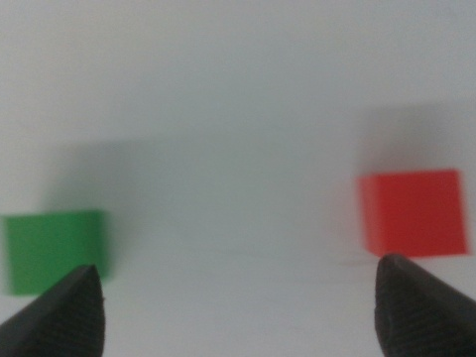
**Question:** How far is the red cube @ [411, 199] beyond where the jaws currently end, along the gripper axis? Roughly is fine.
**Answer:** 12 cm.

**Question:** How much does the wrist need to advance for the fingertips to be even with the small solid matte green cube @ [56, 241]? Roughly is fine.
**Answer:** 14 cm.

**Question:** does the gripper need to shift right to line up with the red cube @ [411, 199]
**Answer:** Yes.

